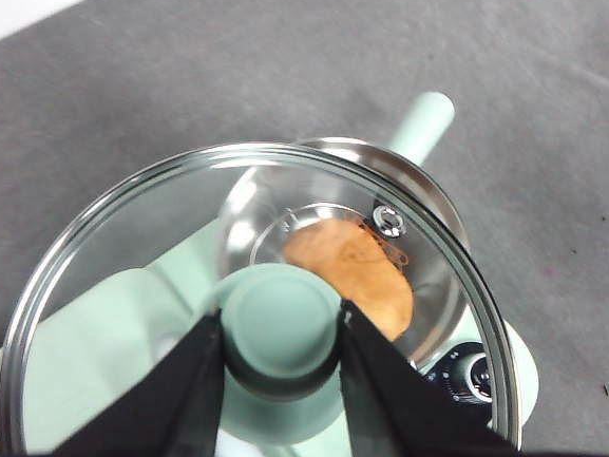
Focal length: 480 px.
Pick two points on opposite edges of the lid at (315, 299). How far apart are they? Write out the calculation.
Real size ≈ 15.6 cm
Edges: (20, 299), (491, 299)
Size in pixels = 491 − 20 = 471 px
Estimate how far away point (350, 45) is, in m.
0.532
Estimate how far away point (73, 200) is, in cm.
43.2
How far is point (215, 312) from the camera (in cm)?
11.5
